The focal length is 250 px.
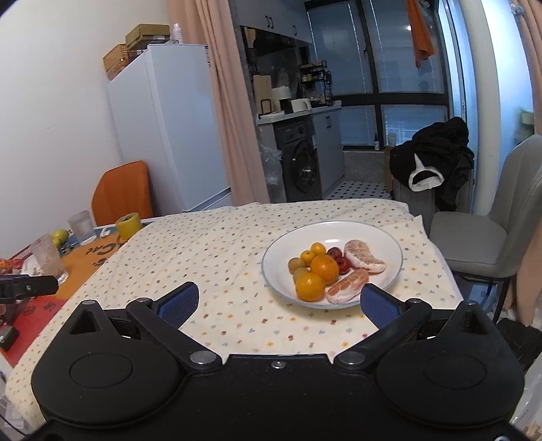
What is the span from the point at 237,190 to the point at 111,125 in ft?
2.965

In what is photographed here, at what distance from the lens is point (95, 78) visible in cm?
102.2

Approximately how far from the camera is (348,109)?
260.2cm

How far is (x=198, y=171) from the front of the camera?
3.964 ft

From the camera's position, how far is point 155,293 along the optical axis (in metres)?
0.393

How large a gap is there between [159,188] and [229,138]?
46.6cm

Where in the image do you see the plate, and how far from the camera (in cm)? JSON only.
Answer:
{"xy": [390, 278], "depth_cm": 30.0}

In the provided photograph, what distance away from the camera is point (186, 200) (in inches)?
45.83

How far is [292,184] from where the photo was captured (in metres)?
1.922

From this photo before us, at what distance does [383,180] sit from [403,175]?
1629mm

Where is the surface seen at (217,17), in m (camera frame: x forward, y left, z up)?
(1.050, 0.346, 1.175)

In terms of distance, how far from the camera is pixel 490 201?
893mm

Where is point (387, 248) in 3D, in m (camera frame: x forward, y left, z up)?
(0.359, -0.165, -0.036)

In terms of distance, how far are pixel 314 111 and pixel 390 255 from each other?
2.071 m

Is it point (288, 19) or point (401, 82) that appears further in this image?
point (401, 82)

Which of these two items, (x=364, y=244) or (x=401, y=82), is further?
(x=401, y=82)

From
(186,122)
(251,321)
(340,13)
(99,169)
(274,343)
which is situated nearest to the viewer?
(274,343)

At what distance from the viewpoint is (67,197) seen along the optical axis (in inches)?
40.71
